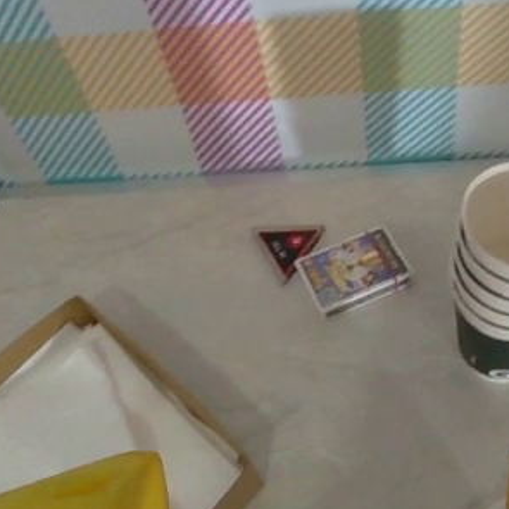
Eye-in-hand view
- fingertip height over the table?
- Approximately 41 cm
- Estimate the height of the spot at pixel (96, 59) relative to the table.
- Approximately 14 cm
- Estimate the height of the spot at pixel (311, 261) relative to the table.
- Approximately 2 cm
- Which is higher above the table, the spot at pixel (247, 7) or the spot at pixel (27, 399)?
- The spot at pixel (247, 7)
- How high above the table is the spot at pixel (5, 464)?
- Approximately 3 cm
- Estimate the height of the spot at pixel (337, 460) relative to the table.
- Approximately 0 cm
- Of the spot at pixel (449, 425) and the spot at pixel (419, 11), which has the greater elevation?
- The spot at pixel (419, 11)
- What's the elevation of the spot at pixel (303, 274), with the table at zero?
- Approximately 2 cm
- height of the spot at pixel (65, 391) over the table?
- Approximately 4 cm
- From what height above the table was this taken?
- Approximately 51 cm
